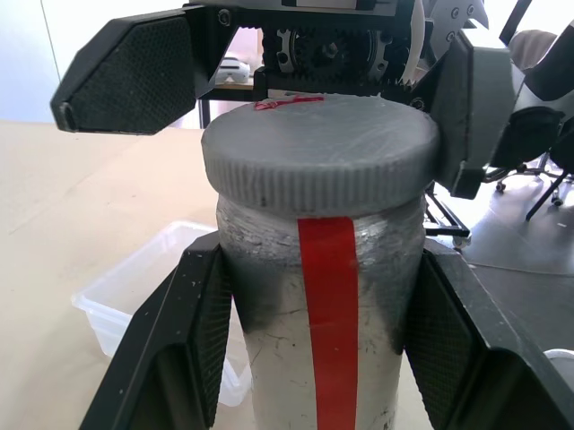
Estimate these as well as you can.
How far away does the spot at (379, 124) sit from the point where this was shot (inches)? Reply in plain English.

The camera is separated from the spot at (379, 124) by 2.8in.

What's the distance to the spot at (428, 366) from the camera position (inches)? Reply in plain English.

Seen from the camera, the spot at (428, 366) lies at a depth of 2.8in.

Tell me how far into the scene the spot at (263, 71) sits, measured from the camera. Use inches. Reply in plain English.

The spot at (263, 71) lies at roughly 5.2in from the camera.

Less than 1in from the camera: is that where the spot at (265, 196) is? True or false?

false

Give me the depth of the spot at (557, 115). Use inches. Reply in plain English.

The spot at (557, 115) lies at roughly 10.8in from the camera.

